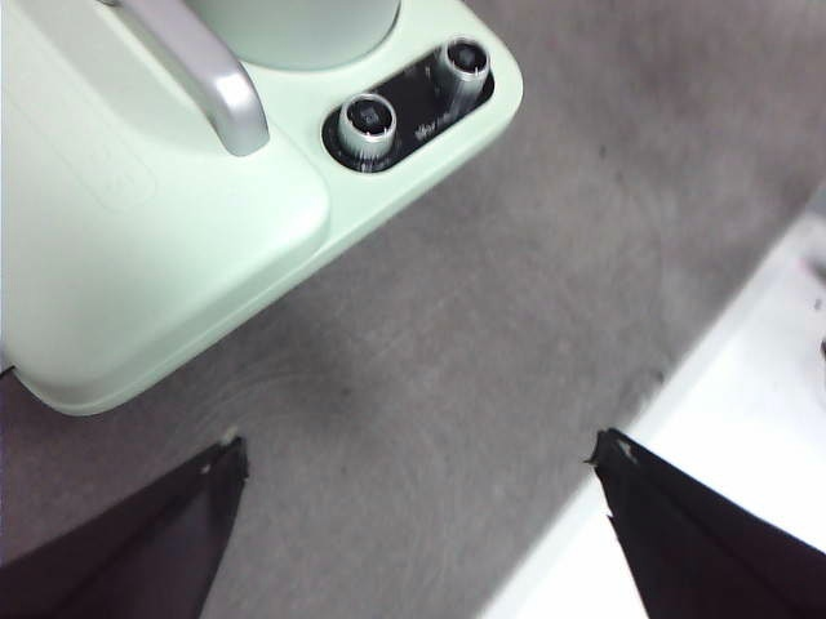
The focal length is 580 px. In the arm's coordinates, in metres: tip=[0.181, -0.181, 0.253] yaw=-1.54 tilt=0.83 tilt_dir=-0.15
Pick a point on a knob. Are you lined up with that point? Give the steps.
Knob: pixel (368, 115)
Where the gripper would land, going straight down: (344, 541)
Gap right in the image ≈ -0.005 m, after correcting for the viewing angle (in raw pixels, the point is right of the landing spot)
Gap up in the image ≈ 0.225 m
Image right, in the arm's axes = (cos(yaw), sin(yaw)) = (cos(-1.54), sin(-1.54)) = (0.031, -1.000)
Image up, in the arm's axes = (-sin(yaw), cos(yaw)) = (1.000, 0.031)
Move = gap right * image right + gap up * image up = -0.005 * (0.031, -1.000) + 0.225 * (1.000, 0.031) = (0.225, 0.012) m
New position = tip + move = (0.181, -0.181) + (0.225, 0.012) = (0.406, -0.169) m
Length of the move = sqrt(0.225^2 + 0.012^2) = 0.225 m
Lined up (within 0.02 m)? 0.225 >= 0.02, so no
